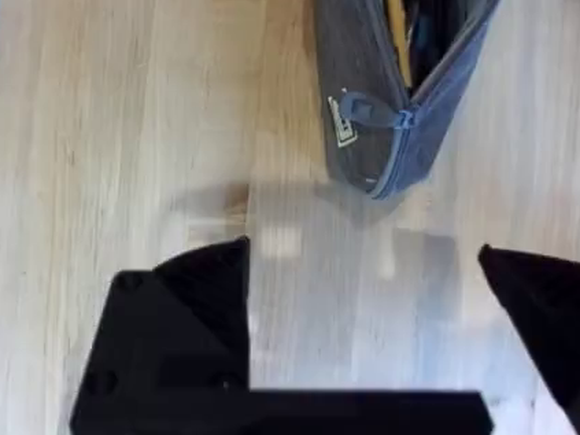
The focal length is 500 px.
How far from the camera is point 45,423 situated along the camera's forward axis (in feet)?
1.309

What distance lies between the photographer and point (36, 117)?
0.402 metres

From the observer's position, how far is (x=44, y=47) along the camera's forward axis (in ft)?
1.319

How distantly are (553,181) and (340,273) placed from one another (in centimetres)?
17.4

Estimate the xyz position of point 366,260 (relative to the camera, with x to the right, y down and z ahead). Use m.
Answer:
(0.059, 0.033, 0.395)

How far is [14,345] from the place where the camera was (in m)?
0.400

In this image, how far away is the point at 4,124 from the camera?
0.402 metres

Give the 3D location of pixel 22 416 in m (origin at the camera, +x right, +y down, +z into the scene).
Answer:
(-0.222, 0.165, 0.399)

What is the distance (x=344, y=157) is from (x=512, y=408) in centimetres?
23.0

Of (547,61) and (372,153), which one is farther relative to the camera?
(547,61)

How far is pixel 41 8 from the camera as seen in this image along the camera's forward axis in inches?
15.85

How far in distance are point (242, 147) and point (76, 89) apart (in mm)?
147

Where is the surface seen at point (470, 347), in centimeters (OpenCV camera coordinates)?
(13.8, 10.0, 39.4)

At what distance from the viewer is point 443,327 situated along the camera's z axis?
394 millimetres

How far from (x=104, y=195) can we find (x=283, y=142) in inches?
5.99

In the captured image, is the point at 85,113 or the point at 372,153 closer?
the point at 372,153

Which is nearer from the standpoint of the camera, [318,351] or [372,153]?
[372,153]

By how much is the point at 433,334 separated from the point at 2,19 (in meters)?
0.436

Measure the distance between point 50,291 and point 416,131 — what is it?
311mm

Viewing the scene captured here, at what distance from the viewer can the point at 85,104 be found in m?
0.401

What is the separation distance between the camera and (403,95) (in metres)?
0.304
